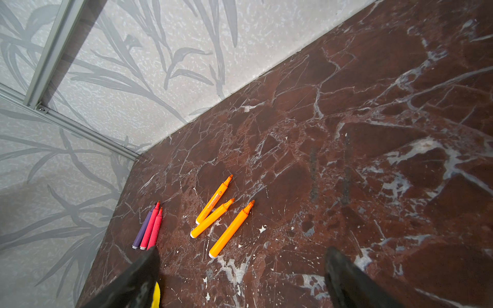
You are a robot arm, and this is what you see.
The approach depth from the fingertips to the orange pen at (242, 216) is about seven inches.
